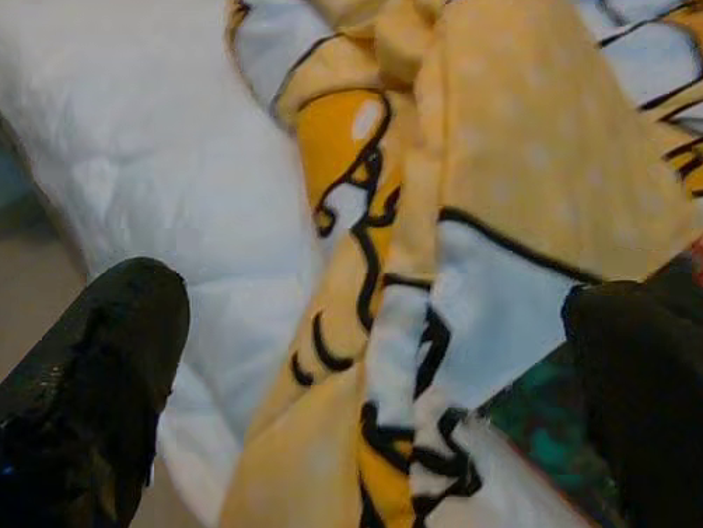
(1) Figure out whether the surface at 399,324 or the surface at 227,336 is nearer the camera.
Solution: surface at 399,324
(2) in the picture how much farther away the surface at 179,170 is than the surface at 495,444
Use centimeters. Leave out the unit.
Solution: 24.6
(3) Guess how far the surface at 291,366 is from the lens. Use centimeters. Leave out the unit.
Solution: 22.8
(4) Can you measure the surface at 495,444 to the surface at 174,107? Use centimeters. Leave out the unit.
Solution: 43.7
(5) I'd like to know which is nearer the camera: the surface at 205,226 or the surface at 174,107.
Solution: surface at 205,226
